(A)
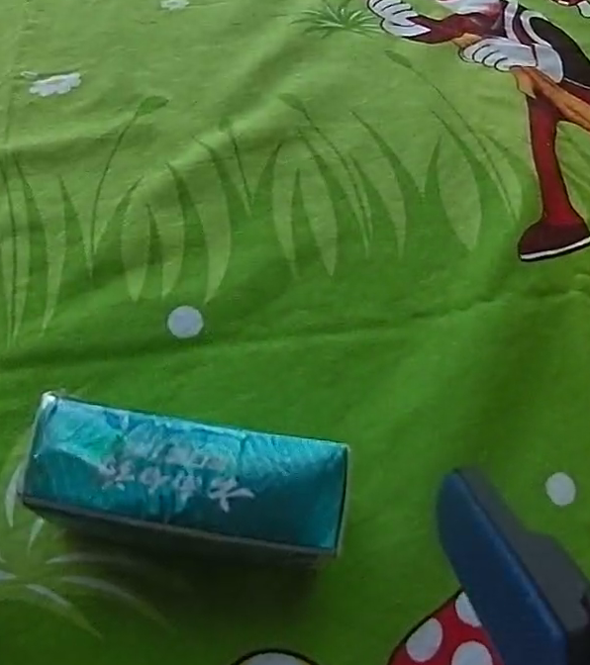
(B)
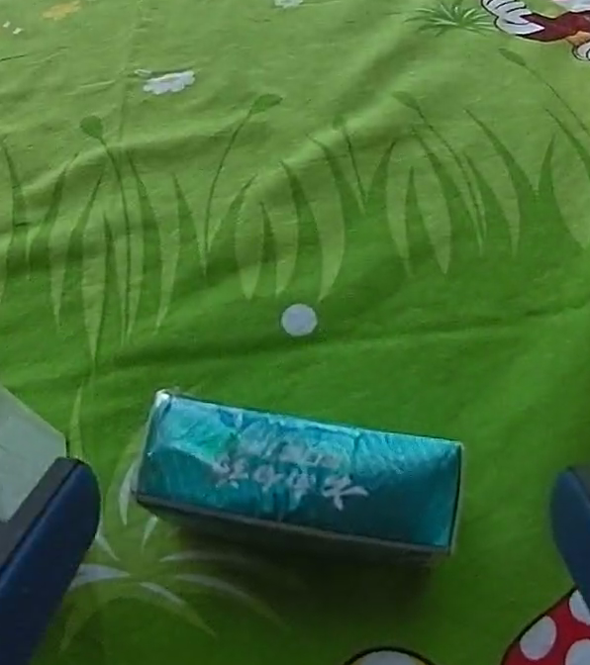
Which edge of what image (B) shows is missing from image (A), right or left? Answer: Left
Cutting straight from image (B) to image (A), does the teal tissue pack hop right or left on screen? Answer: Left
